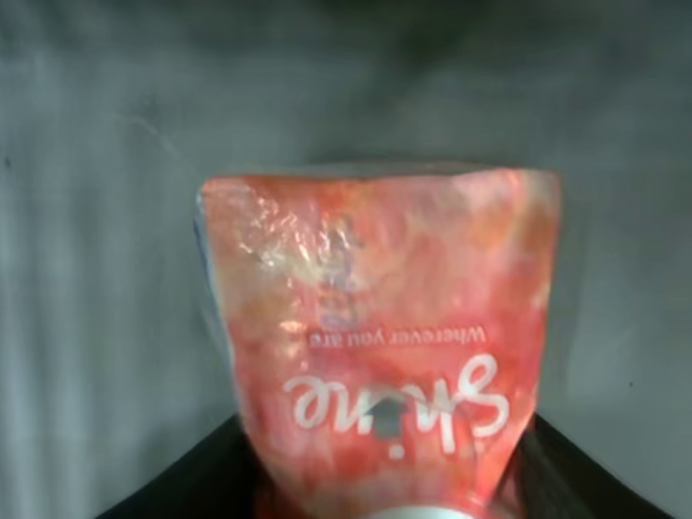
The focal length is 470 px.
Q1. I'd like to know which is nearer the camera: pixel (335, 33) or pixel (75, 407).
A. pixel (335, 33)
B. pixel (75, 407)
A1. A

Q2. What's the spatial distance between pixel (648, 231) and pixel (335, 33)?
A. 13cm
B. 7cm
C. 45cm
D. 25cm
A2. B

Q3. How far away does pixel (437, 340) sit from the point where this was shot?
A. 24cm
B. 7cm
C. 3cm
D. 13cm
A3. B

Q4. Work out how far pixel (648, 231) is from the camera's viewpoint.
A. 2cm
B. 4cm
C. 9cm
A4. C

